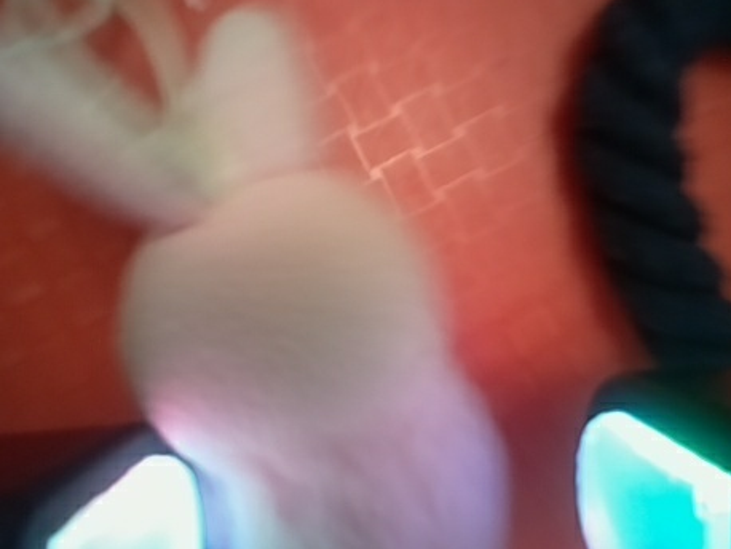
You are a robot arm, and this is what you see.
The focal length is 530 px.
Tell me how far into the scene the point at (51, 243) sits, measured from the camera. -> Measured from the camera, the point at (51, 243) is 8.8 centimeters away.
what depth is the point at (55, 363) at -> From the lens, the point at (55, 363) is about 8.8 centimeters away.
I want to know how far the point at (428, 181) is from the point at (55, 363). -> Measured in 3D, the distance from the point at (428, 181) to the point at (55, 363) is 7.0 centimeters.
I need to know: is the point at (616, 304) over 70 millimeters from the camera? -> yes
